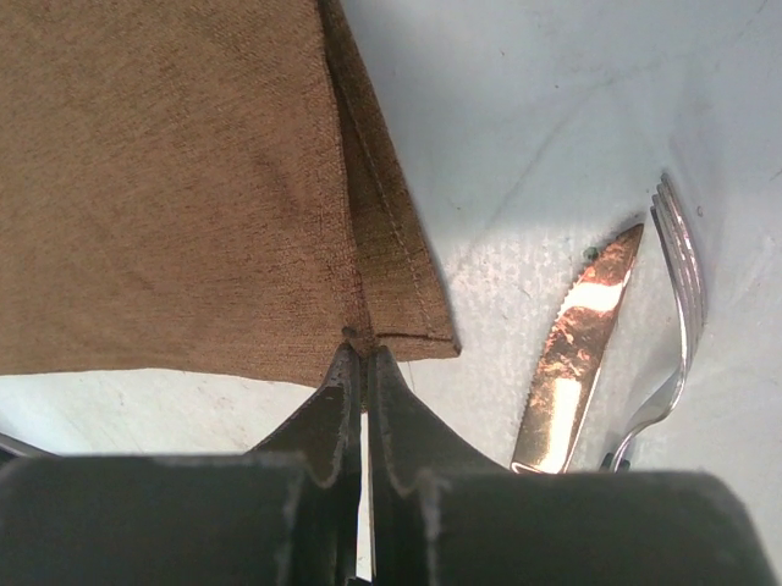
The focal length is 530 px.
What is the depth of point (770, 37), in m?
0.102
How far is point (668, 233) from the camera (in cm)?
13.1
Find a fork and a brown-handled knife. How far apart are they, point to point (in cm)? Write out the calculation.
Fork: at (666, 213), depth ≈ 12.9 cm
Brown-handled knife: at (584, 326), depth ≈ 15.7 cm
Gap across the image ≈ 3.1 cm
Depth gap = 15.7 - 12.9 = 2.8 cm
Distance = sqrt(gap across the image^2 + depth gap^2) = sqrt(3.1^2 + 2.8^2) = 4.2 cm
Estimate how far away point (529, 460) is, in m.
0.200
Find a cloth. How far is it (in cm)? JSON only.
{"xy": [131, 206], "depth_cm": 21.0}
